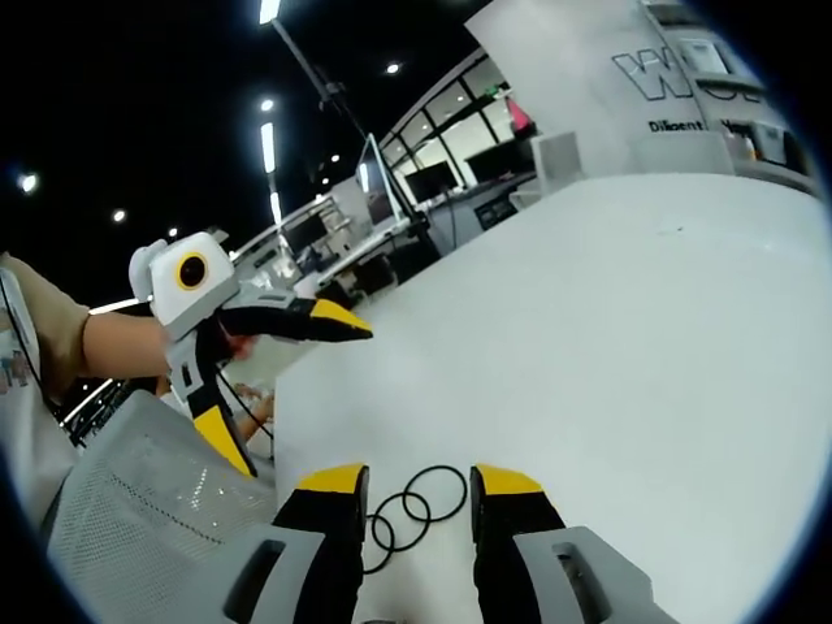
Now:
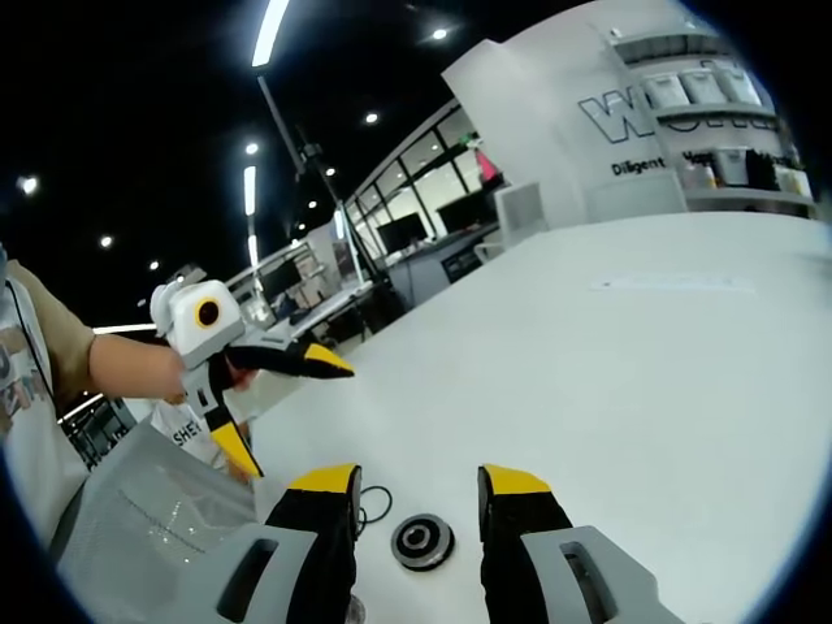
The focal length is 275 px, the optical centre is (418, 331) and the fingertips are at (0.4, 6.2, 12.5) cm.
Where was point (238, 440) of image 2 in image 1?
[224, 428]
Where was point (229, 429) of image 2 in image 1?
[214, 415]
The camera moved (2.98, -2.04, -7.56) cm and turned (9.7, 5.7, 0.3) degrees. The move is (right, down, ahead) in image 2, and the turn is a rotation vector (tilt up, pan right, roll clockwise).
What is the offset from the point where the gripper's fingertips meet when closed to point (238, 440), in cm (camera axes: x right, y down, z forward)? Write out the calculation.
In image 1: (224, 428)
Lens distortion: large, but it has little effect on this depth
With the camera's turn undone = (224, 428) rotated by (-9.7, -5.7, -0.3) degrees = (161, 497)
Disparity in x = 161 − 238 = -77 px
Pixels from centre = 161 − 418 = -257 px
Depth = (focal length × move right − pixels from centre × move ahead) / disparity = (275 × 2.98 − (-257) × (-7.56)) / (-77) = (819.5 − 1942.92) / (-77) = -1123.42 / (-77) = 14.6 cm
Right of the camera ≈ -12.1 cm
Down from the camera ≈ 7.4 cm
Offset = (right, down, depth) − fingertips = (-12.1, 7.4, 14.6) − (0.4, 6.2, 12.5) = (-12.5, 1.2, 2.1) cm
Would the fingertips close on that exact spot? no
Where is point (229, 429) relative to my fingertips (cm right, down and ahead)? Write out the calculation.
In image 1: (214, 415)
Lens distortion: large, but it has little effect on this depth
With the camera's turn undone = (214, 415) rotated by (-9.7, -5.7, -0.3) degrees = (151, 481)
Disparity in x = 151 − 229 = -78 px
Pixels from centre = 151 − 418 = -267 px
Depth = (focal length × move right − pixels from centre × move ahead) / disparity = (275 × 2.98 − (-267) × (-7.56)) / (-78) = (819.5 − 2018.52) / (-78) = -1199.02 / (-78) = 15.4 cm
Right of the camera ≈ -13.5 cm
Down from the camera ≈ 7.0 cm
Offset = (right, down, depth) − fingertips = (-13.5, 7.0, 15.4) − (0.4, 6.2, 12.5) = (-13.9, 0.8, 2.9) cm
Would the fingertips close on that exact spot? no
